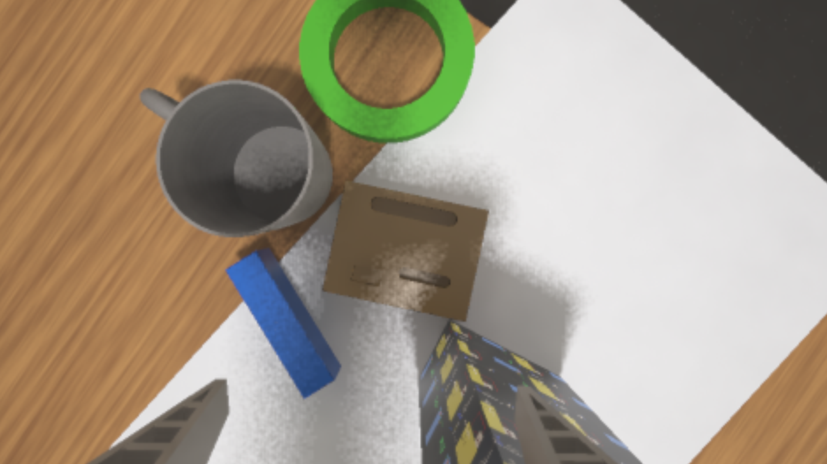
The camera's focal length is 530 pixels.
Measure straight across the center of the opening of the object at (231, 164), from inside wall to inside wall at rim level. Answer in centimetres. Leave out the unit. 8
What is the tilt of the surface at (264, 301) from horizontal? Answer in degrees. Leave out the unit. 0
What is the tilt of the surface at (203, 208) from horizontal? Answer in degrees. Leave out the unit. 88
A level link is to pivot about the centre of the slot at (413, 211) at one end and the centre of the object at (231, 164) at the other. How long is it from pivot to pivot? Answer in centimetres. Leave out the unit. 9
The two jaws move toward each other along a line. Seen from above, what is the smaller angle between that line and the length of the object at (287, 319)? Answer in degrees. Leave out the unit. 57
